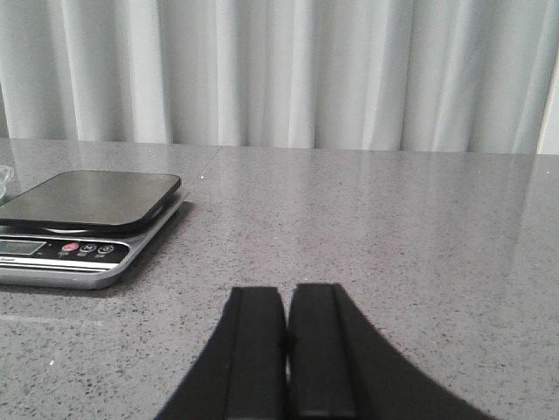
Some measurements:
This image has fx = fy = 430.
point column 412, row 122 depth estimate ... 78.7 centimetres
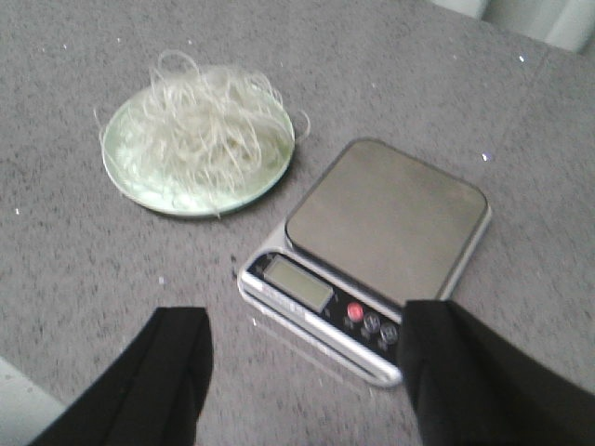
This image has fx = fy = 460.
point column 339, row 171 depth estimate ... 41.1 centimetres
